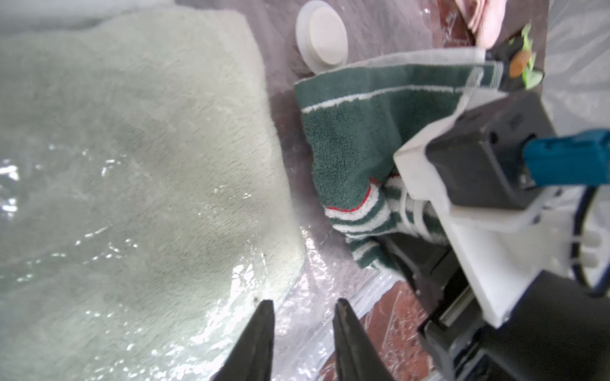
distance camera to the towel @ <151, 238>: 101 mm
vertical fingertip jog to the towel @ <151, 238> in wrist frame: Up by 23 mm
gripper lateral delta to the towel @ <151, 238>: Left by 72 mm
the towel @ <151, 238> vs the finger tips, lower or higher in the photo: Higher
